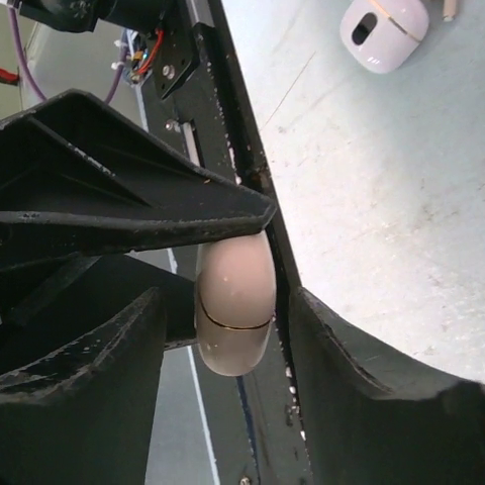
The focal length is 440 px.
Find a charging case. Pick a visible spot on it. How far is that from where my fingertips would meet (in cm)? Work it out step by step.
Where the fingertips would meet: pixel (225, 295), depth: about 14.9 cm
Charging case: pixel (386, 24), depth: about 24.9 cm
Ahead = object depth - fingertip depth = 24.9 - 14.9 = 10.0 cm
Right of the fingertips: about 9.2 cm
Down from the fingertips: about -14.4 cm
Total distance = sqrt(ahead^2 + right^2 + down^2) = sqrt(10.0^2 + 9.2^2 + (-14.4)^2) = 19.8 cm
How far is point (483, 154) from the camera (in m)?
0.231
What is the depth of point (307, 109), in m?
0.324
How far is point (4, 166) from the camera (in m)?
0.125
